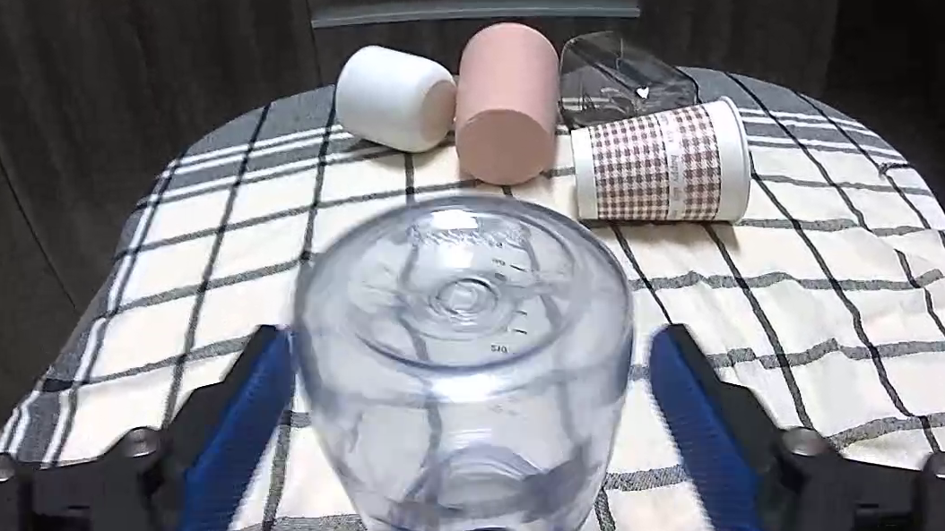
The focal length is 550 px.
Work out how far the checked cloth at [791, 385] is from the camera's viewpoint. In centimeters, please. 20.5 cm or so.
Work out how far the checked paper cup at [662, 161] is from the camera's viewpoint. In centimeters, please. 27.4 cm or so.
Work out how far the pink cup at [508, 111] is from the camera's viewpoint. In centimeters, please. 31.3 cm or so.
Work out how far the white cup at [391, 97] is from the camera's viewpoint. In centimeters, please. 35.4 cm or so.
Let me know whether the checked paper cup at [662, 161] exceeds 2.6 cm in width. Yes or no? yes
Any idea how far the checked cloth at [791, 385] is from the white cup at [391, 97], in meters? That's roughly 0.287 m.
